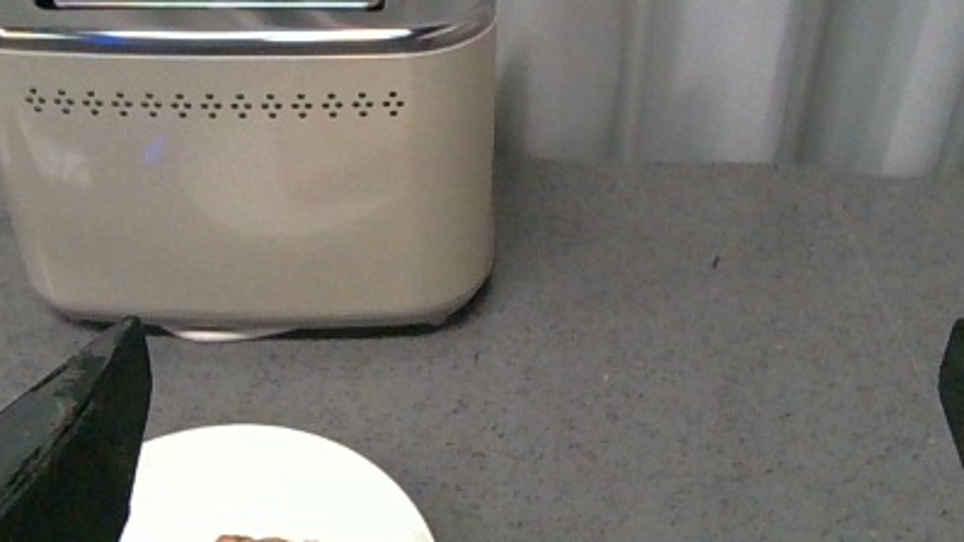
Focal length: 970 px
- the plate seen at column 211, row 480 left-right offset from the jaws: 4.4 inches left
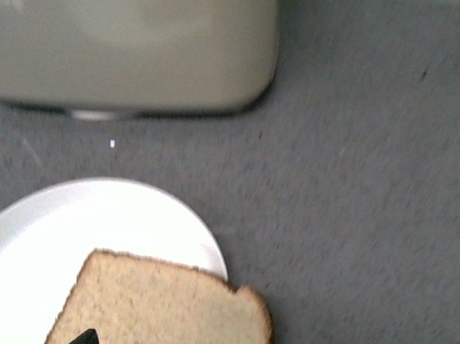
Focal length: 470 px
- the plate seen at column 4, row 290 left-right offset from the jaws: 6.7 inches left
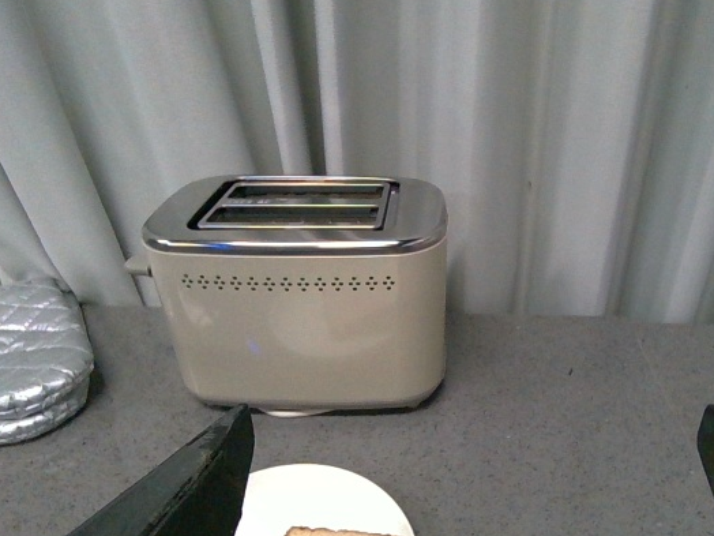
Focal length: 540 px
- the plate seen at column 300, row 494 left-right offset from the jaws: 4.1 inches left
